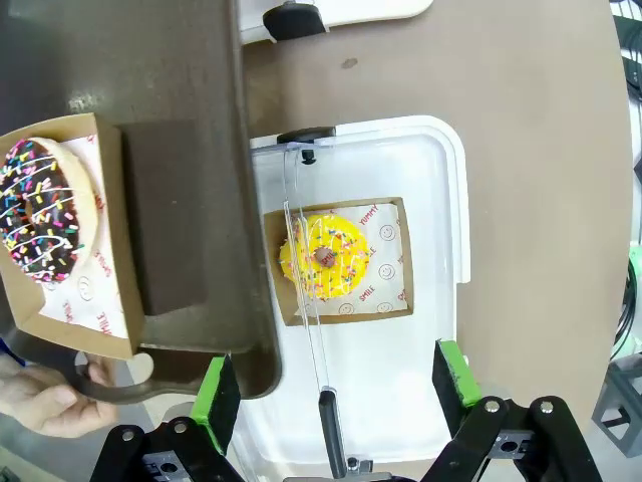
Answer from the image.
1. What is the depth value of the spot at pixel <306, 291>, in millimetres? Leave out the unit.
394
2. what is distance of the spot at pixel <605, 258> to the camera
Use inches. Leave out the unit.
14.5
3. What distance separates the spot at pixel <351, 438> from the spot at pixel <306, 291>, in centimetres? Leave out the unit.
25.2
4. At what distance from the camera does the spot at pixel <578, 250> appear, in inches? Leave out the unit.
14.6
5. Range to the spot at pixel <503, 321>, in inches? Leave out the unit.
16.0
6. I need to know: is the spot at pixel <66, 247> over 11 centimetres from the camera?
yes
